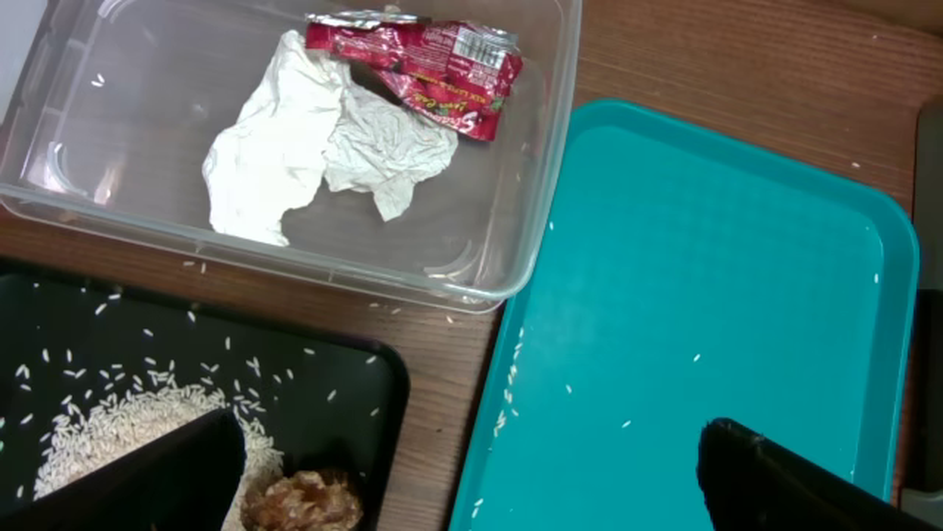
Input: side-to-side offset of the teal tray at <709, 295> from fingertips
Roughly is fine.
Output: Right 7in
Input: side-to-side offset of the black tray at <339, 398> from fingertips
Roughly is fine.
Output: Left 3in
Input: side-to-side offset of the red wrapper from fingertips
Roughly is fine.
Output: Left 1in
Input: What's the approach distance from the fingertips to the teal tray at <709, 295>? Roughly is fine.
Output: 9in
